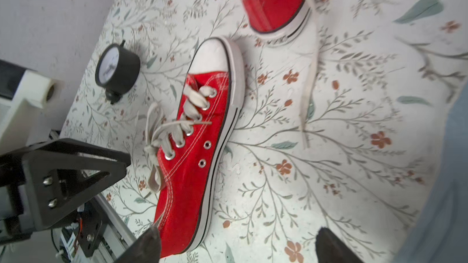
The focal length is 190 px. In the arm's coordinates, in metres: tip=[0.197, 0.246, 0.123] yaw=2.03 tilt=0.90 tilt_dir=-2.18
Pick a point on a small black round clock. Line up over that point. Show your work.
Small black round clock: at (118, 65)
Spot straight below the gripper: (299, 217)
Offset right in the picture ≈ -0.293 m
Offset up in the picture ≈ 0.226 m
Picture right, in the arm's axes = (cos(yaw), sin(yaw)) = (cos(2.03), sin(2.03)) = (-0.443, 0.896)
Picture up, in the arm's axes = (-sin(yaw), cos(yaw)) = (-0.896, -0.443)
Move = offset right × picture right + offset up × picture up = -0.293 × (-0.443, 0.896) + 0.226 × (-0.896, -0.443) = (-0.073, -0.363) m
Goal = tip + move = (0.197, 0.246) + (-0.073, -0.363) = (0.124, -0.117) m
Length of the move = √((-0.073)² + (-0.363)²) = 0.370 m
Lined up before moving (within 0.02 m)? 0.370 ≥ 0.02, so no
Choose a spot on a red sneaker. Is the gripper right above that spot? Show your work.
Red sneaker: at (276, 5)
Spot straight below the gripper: (299, 217)
Offset right in the picture ≈ 0.007 m (as if seen from straight overhead; perspective puts the point's pixel left of the landing spot)
Offset up in the picture ≈ 0.188 m
Picture right, in the arm's axes = (cos(yaw), sin(yaw)) = (cos(2.03), sin(2.03)) = (-0.443, 0.896)
Picture up, in the arm's axes = (-sin(yaw), cos(yaw)) = (-0.896, -0.443)
Move = offset right × picture right + offset up × picture up = 0.007 × (-0.443, 0.896) + 0.188 × (-0.896, -0.443) = (-0.172, -0.077) m
Goal = tip + move = (0.197, 0.246) + (-0.172, -0.077) = (0.025, 0.169) m
Length of the move = √((-0.172)² + (-0.077)²) = 0.188 m
Lined up (within 0.02 m)? 0.188 ≥ 0.02, so no
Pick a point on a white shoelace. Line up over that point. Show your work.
White shoelace: at (159, 131)
Spot straight below the gripper: (299, 217)
Offset right in the picture ≈ -0.121 m
Offset up in the picture ≈ 0.078 m
Picture right, in the arm's axes = (cos(yaw), sin(yaw)) = (cos(2.03), sin(2.03)) = (-0.443, 0.896)
Picture up, in the arm's axes = (-sin(yaw), cos(yaw)) = (-0.896, -0.443)
Move = offset right × picture right + offset up × picture up = -0.121 × (-0.443, 0.896) + 0.078 × (-0.896, -0.443) = (-0.016, -0.143) m
Goal = tip + move = (0.197, 0.246) + (-0.016, -0.143) = (0.181, 0.103) m
Length of the move = √((-0.016)² + (-0.143)²) = 0.144 m
Lined up before moving (within 0.02 m)? 0.144 ≥ 0.02, so no
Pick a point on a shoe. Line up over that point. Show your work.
Shoe: at (186, 143)
Spot straight below the gripper: (299, 217)
Offset right in the picture ≈ -0.096 m
Offset up in the picture ≈ 0.067 m
Picture right, in the arm's axes = (cos(yaw), sin(yaw)) = (cos(2.03), sin(2.03)) = (-0.443, 0.896)
Picture up, in the arm's axes = (-sin(yaw), cos(yaw)) = (-0.896, -0.443)
Move = offset right × picture right + offset up × picture up = -0.096 × (-0.443, 0.896) + 0.067 × (-0.896, -0.443) = (-0.018, -0.116) m
Goal = tip + move = (0.197, 0.246) + (-0.018, -0.116) = (0.179, 0.130) m
Length of the move = √((-0.018)² + (-0.116)²) = 0.117 m
Lined up before moving (within 0.02 m)? 0.117 ≥ 0.02, so no
